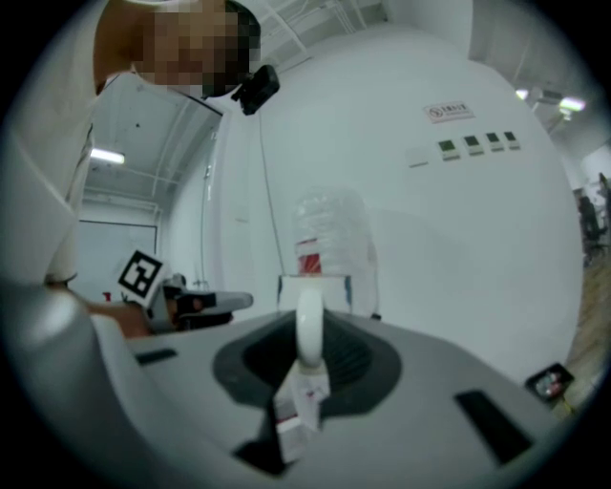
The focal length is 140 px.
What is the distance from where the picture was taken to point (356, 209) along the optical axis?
395 mm

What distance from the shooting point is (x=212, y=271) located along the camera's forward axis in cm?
65.7

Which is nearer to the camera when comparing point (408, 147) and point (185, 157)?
point (408, 147)

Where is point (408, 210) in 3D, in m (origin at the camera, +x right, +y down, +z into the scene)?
(0.376, -0.113, 0.471)

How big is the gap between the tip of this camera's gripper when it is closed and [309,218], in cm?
32.5

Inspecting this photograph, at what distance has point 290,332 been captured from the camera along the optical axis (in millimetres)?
85

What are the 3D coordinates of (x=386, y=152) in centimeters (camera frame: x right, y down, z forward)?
(33.3, -37.8, 51.2)

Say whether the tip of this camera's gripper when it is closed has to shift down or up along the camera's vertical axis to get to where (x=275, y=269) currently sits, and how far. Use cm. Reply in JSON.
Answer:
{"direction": "down", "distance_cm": 10.7}

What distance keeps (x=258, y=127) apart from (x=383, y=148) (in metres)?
1.032

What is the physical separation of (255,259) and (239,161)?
2.312 feet

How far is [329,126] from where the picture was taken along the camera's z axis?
652mm

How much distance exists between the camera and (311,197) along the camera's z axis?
16.38 inches

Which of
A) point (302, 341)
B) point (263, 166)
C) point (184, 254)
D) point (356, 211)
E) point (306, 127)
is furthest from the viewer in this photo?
point (184, 254)

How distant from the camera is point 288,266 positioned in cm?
72.0

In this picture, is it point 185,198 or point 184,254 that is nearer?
point 184,254

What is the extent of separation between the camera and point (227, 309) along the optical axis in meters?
0.172

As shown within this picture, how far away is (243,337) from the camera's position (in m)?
0.061

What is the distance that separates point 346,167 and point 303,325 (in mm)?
667

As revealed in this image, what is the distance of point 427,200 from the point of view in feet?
1.420

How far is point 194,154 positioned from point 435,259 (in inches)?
140.08

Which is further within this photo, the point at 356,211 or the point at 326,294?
the point at 356,211

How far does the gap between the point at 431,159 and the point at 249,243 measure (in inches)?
40.50

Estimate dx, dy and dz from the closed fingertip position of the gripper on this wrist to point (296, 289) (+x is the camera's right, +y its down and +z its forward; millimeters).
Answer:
(-2, -14, 3)

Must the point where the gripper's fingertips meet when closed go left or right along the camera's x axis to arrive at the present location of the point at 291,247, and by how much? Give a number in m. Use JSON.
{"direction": "left", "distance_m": 0.077}

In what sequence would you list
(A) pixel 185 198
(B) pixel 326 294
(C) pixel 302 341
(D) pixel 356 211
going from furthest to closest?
1. (A) pixel 185 198
2. (D) pixel 356 211
3. (B) pixel 326 294
4. (C) pixel 302 341

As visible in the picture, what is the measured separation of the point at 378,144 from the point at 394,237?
414mm

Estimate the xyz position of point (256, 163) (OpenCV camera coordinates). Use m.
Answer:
(-0.372, -0.551, 0.923)
